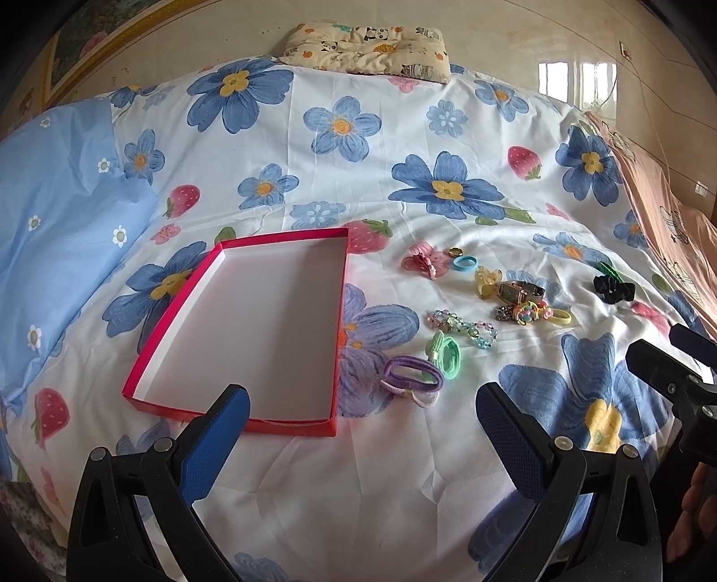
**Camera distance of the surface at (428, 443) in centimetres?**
Approximately 17.8 centimetres.

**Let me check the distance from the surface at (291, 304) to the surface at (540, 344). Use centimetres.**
Approximately 27.7 centimetres.

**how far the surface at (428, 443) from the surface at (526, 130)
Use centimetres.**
Approximately 83.6 centimetres.

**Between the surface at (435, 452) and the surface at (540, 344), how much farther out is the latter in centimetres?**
Approximately 7.3 centimetres.

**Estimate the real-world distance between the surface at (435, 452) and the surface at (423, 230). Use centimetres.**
Approximately 37.5 centimetres.

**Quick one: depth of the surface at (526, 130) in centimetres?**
Approximately 57.1 centimetres.

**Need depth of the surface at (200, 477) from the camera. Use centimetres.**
Approximately 6.1 centimetres.

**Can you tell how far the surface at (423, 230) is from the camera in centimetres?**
Approximately 45.9 centimetres.

